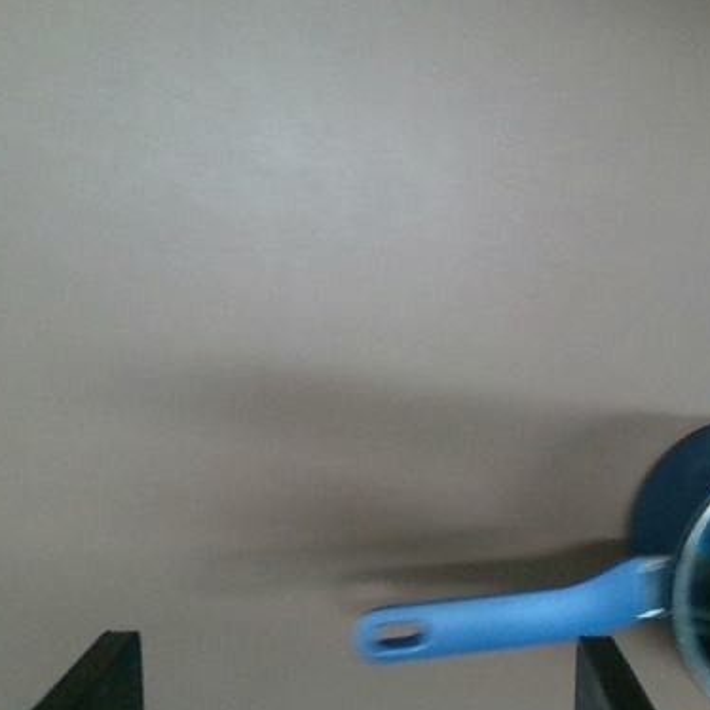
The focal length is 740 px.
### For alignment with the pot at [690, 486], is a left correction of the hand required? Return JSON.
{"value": false}

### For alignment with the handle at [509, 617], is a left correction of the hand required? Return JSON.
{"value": false}

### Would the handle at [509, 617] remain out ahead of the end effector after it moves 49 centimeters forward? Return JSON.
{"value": false}

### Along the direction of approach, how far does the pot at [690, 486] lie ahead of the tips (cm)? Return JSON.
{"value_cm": 27.0}

